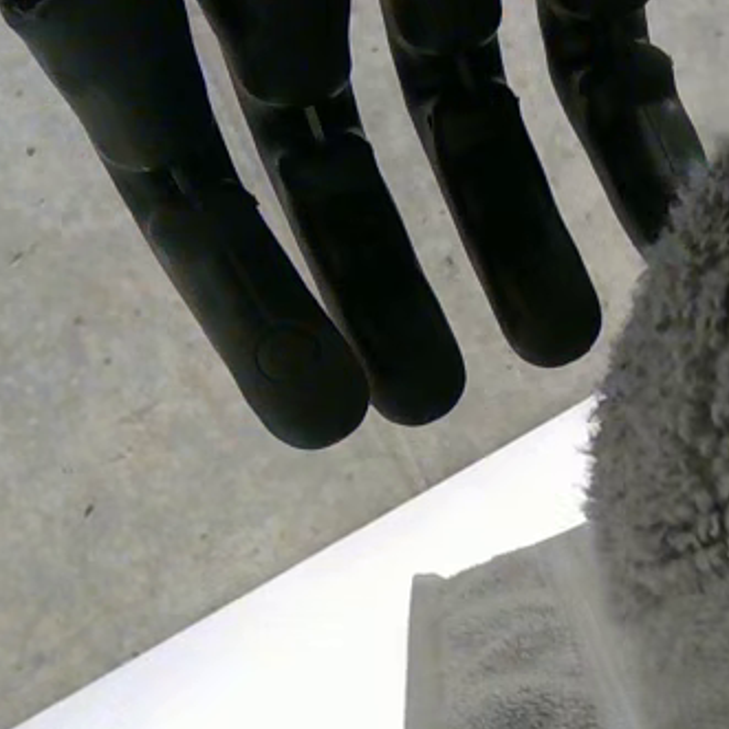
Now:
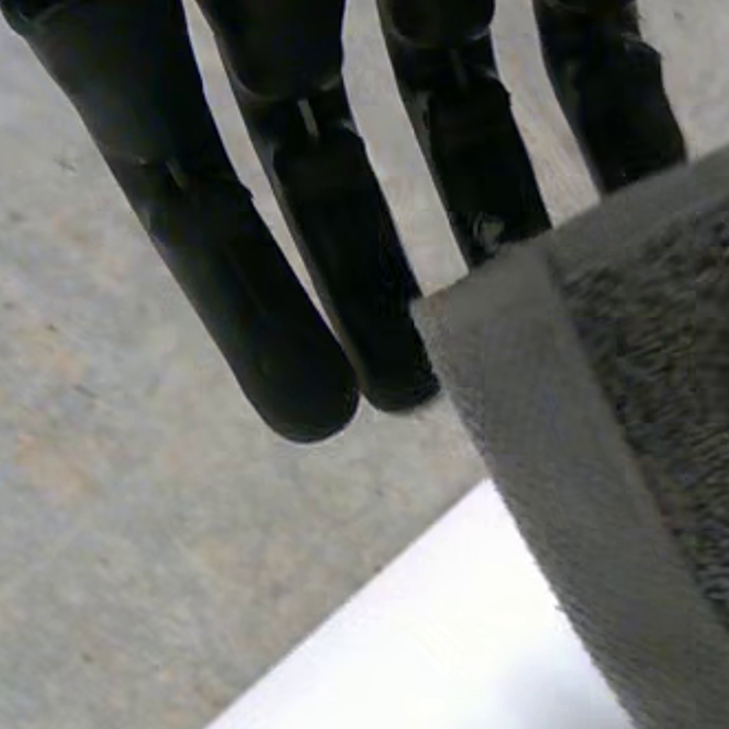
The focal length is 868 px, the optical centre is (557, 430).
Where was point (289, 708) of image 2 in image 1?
out of view
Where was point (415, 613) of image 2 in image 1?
[150, 694]
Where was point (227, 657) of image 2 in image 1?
out of view
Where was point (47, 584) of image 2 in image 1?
out of view
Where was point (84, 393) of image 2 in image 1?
out of view
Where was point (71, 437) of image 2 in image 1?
out of view
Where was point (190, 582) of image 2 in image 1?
out of view
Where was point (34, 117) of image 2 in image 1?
out of view
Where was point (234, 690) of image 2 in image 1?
out of view
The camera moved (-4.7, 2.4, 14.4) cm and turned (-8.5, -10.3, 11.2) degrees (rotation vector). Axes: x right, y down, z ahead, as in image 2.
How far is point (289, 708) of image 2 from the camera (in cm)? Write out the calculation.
In image 1: out of view, so can't triangulate
Depth: about 38.4 cm
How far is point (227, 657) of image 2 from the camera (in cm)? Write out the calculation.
In image 1: out of view, so can't triangulate
Depth: about 45.6 cm
